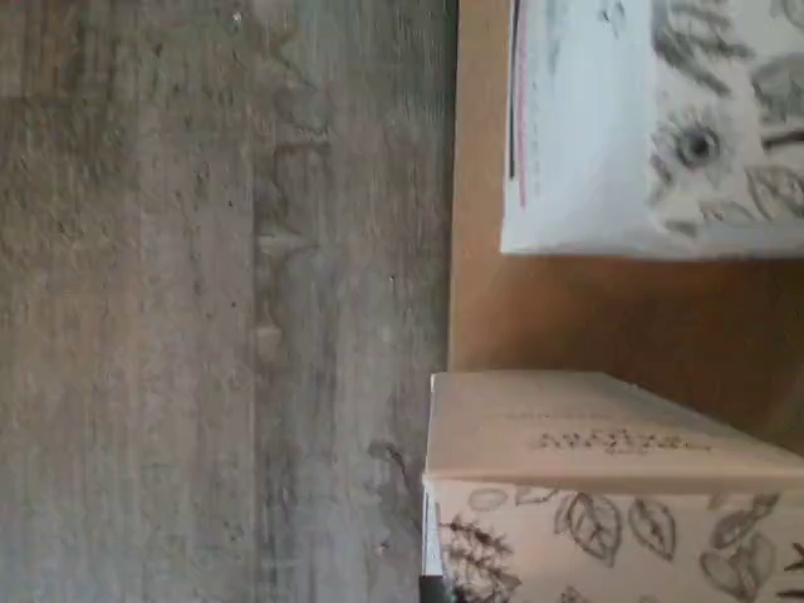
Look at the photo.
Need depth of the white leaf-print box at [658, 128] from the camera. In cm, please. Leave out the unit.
12.5

